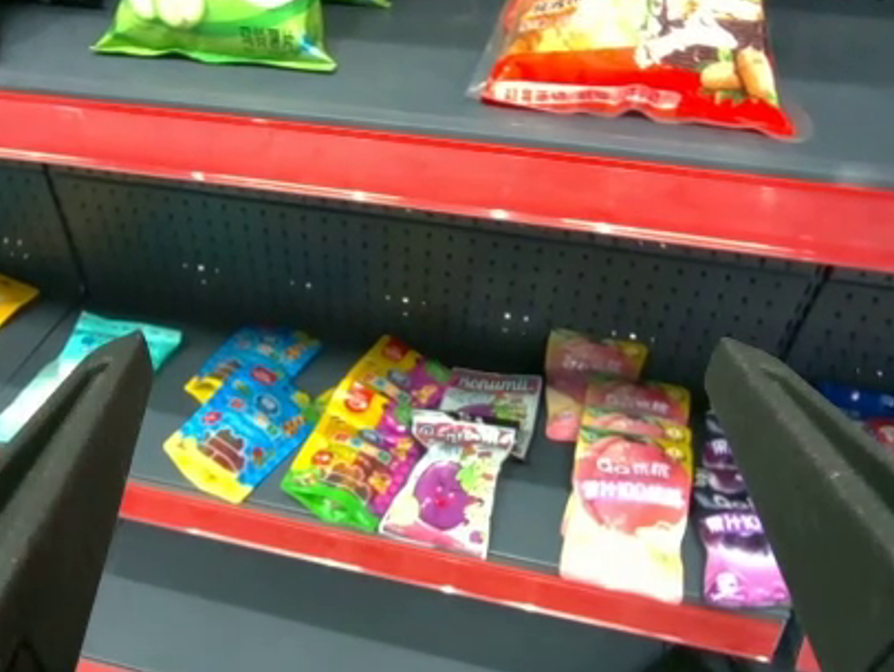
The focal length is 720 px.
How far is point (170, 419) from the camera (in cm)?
77.7
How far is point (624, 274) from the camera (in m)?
0.754
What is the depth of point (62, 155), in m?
0.443
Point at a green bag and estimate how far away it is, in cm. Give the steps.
Location: (216, 25)
Edge pixels: (111, 27), (320, 27)
Size in pixels = 320 - 111 = 209 px
Actual size ≈ 14.1 cm
Depth = focal length * actual size / size in pixels = 720 * 14.1 / 209 = 48.6 cm
